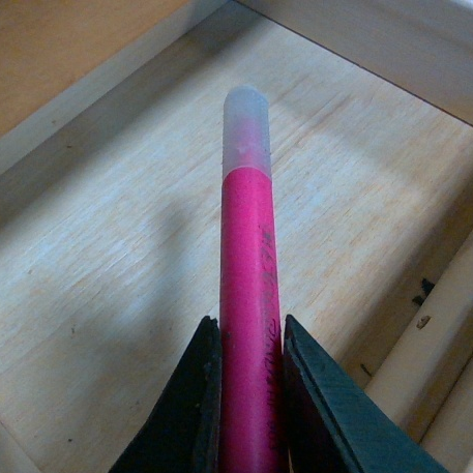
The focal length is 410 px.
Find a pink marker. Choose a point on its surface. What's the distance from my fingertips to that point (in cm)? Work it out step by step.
Where the fingertips would meet: pixel (239, 341), depth ≈ 10.2 cm
Pink marker: pixel (253, 445), depth ≈ 8.1 cm
Ahead = object depth − fingertip depth = 8.1 − 10.2 = -2.1 cm
Right of the fingertips ≈ 0.1 cm
Down from the fingertips ≈ 1.6 cm
Distance = √(ahead² + right² + down²) = √((-2.1)² + 0.1² + 1.6²) = 2.6 cm
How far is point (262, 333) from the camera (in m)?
0.10
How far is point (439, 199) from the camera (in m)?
0.26
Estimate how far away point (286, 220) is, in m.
0.25
